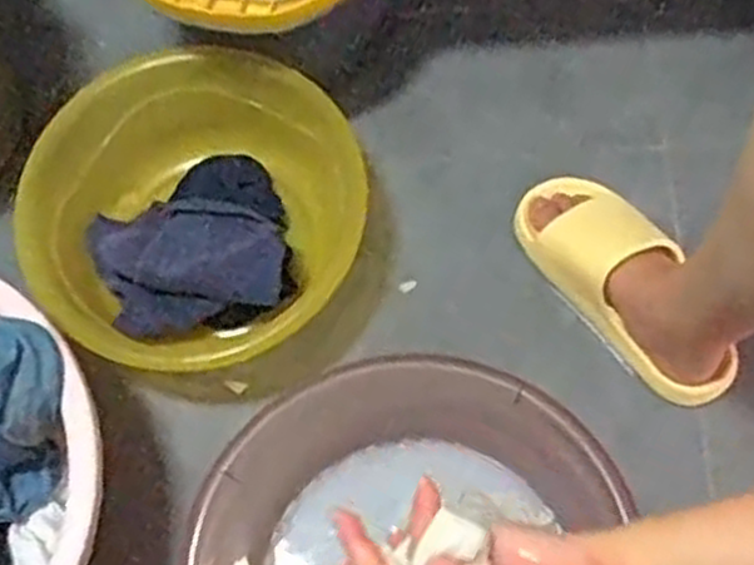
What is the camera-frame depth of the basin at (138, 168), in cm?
82.5
